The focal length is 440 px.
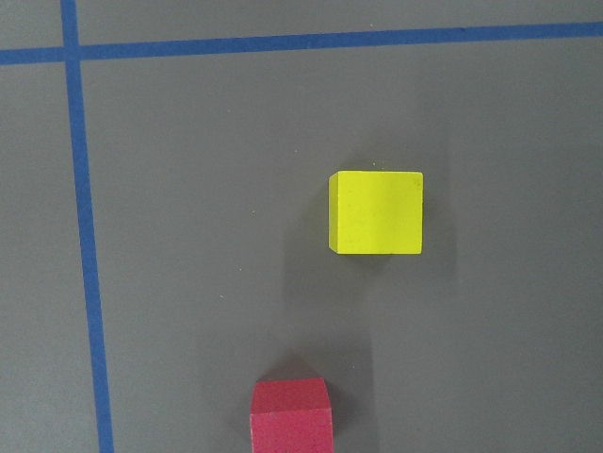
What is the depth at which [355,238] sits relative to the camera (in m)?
0.260

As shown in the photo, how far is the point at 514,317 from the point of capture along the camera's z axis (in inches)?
12.50

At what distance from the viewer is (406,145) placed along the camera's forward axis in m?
0.308

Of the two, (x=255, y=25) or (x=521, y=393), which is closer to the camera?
(x=255, y=25)

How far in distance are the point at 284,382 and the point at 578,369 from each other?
217 millimetres

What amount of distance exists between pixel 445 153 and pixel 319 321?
0.149 metres

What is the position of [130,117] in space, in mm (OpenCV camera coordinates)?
(-117, -76, 300)

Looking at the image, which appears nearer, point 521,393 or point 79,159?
point 79,159

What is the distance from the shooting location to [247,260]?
1.011 feet

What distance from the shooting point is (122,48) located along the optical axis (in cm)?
29.8

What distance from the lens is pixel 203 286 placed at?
308 millimetres

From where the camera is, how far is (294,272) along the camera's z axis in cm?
31.0

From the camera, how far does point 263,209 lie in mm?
307

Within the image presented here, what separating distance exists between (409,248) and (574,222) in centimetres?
14.5

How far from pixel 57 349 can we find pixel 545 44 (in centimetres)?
40.6

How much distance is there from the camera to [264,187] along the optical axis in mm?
306

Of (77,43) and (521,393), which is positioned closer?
(77,43)

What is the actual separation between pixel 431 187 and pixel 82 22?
0.265 meters

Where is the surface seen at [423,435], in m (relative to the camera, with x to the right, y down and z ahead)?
(0.089, 0.151, 0.319)

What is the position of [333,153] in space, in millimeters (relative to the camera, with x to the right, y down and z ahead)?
(22, -53, 307)

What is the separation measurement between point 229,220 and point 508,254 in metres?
0.201
